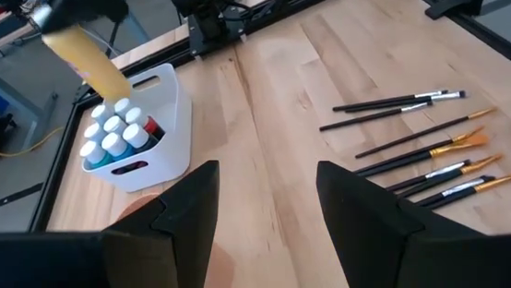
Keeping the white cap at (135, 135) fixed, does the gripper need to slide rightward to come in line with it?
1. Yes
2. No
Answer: 2.
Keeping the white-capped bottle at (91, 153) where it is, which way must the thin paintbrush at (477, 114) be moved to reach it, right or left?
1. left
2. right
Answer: 1.
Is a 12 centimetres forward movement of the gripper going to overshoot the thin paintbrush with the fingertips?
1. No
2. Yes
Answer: 1.
